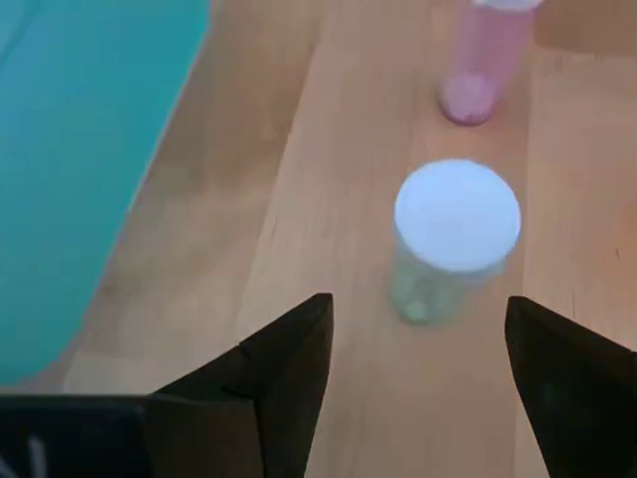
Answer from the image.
Q1. If this photo were cut into a left photo and a right photo, which one, left or right, would the small pink medicine bottle at (494,28) mostly fit into?
A1. right

Q2. Is a left pan the correct fix for the small pink medicine bottle at (494,28) being off-centre?
A2. no

